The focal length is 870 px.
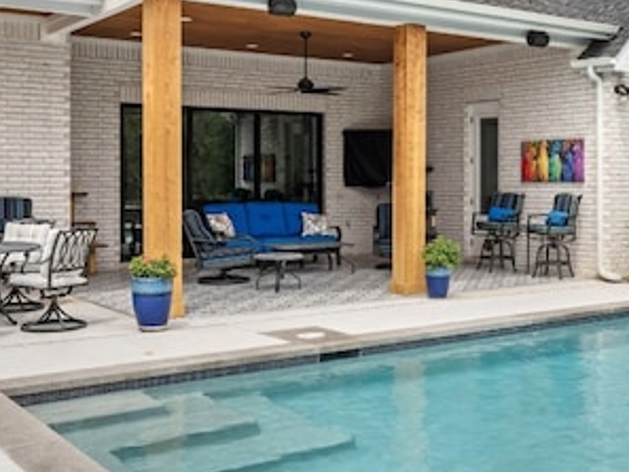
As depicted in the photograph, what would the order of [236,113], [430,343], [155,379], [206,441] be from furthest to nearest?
1. [236,113]
2. [430,343]
3. [155,379]
4. [206,441]

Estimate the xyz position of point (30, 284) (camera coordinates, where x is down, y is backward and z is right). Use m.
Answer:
(0.42, -8.20, -2.51)

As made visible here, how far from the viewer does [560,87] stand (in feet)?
38.8

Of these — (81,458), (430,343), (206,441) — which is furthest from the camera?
(430,343)

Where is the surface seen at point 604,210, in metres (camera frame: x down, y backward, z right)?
(-0.33, -11.22, 3.84)

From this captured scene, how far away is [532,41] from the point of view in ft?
35.1

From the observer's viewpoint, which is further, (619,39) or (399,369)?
(619,39)

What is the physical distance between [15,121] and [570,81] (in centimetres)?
717

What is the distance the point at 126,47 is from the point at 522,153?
19.9ft

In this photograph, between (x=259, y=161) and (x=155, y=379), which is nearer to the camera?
(x=155, y=379)

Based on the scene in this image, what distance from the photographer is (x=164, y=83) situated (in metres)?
8.25

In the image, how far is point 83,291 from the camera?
10847 mm

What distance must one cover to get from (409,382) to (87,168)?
757 centimetres

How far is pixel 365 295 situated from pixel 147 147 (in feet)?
10.6

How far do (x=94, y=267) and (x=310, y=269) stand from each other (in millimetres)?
3057

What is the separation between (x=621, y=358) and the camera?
7.51 m

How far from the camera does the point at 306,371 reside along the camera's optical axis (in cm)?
701

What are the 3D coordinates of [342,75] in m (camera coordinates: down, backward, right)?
(-2.81, -15.11, 0.49)

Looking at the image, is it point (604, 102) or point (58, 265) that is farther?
point (604, 102)

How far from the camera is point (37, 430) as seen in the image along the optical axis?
4.95 meters

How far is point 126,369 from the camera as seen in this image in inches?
253

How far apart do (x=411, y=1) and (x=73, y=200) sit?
5789 millimetres

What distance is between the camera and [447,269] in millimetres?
9645
